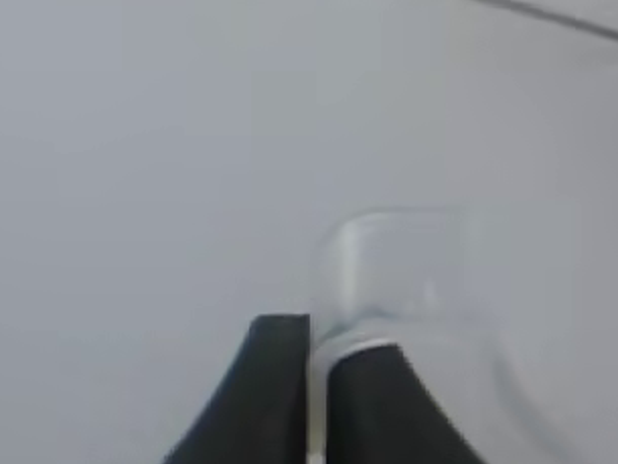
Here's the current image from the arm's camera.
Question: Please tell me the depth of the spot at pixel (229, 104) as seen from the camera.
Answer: 31.4 cm

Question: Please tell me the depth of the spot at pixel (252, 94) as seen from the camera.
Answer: 31.6 cm

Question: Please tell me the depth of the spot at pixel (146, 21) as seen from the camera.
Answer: 30.5 cm

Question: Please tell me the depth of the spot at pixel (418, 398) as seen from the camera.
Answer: 10.0 cm

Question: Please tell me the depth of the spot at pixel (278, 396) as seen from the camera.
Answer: 10.0 cm

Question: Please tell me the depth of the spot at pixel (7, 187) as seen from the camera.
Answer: 28.6 cm

